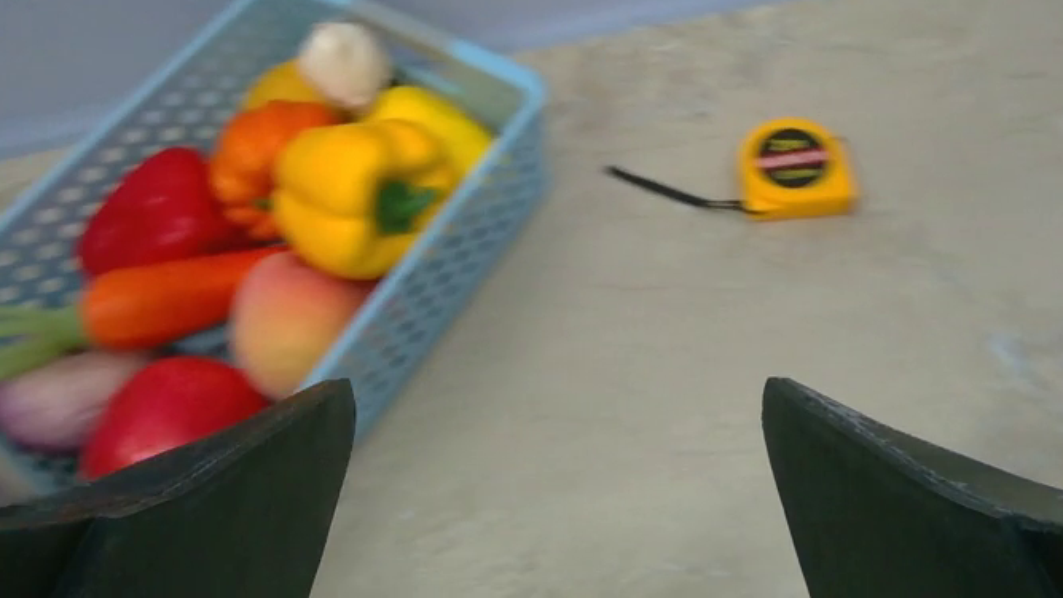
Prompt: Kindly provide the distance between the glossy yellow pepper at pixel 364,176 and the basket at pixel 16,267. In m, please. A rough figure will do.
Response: 0.22

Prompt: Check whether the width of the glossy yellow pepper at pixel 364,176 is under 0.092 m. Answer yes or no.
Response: yes

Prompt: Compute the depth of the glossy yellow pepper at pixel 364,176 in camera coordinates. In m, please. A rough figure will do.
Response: 0.29

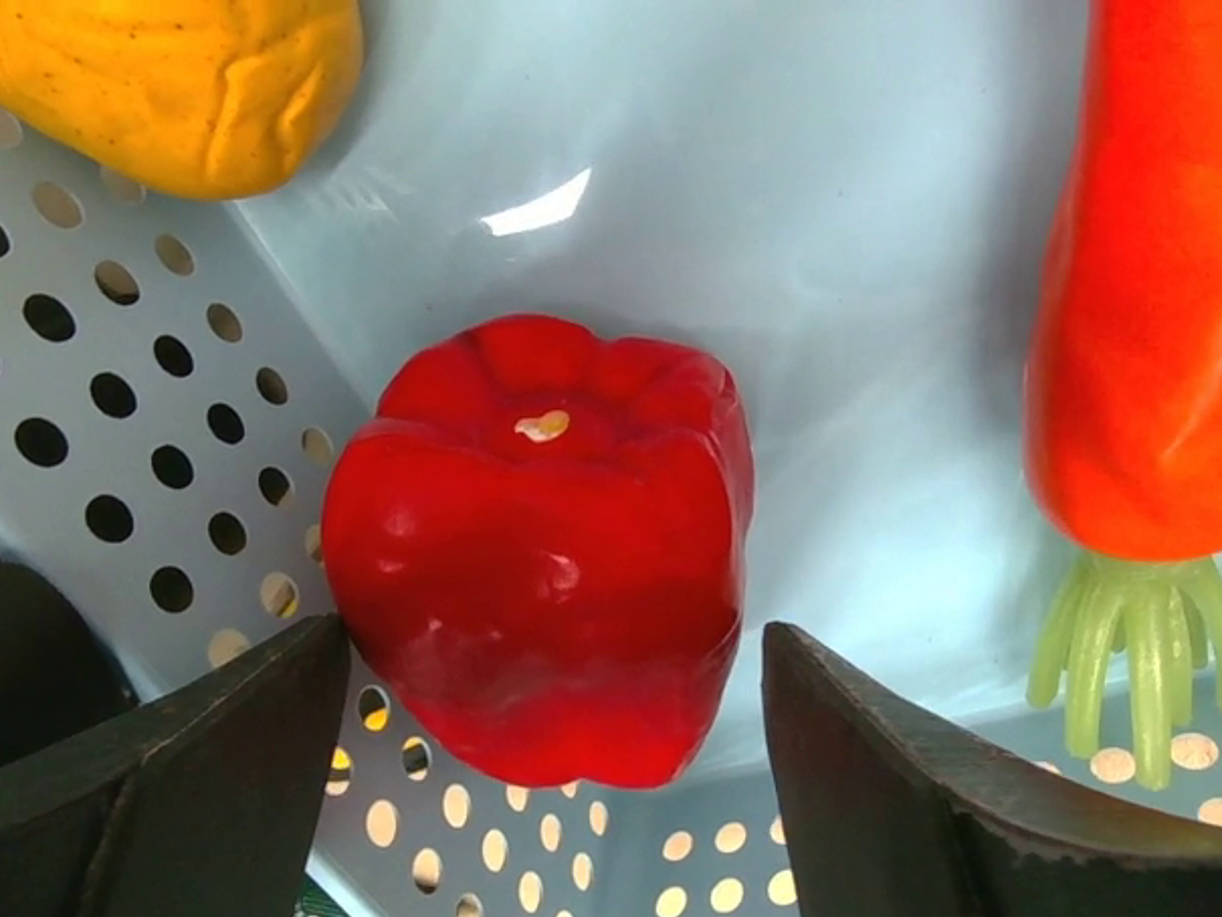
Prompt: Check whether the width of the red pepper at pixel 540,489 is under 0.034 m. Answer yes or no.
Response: no

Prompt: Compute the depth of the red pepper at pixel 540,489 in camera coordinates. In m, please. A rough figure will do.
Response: 0.13

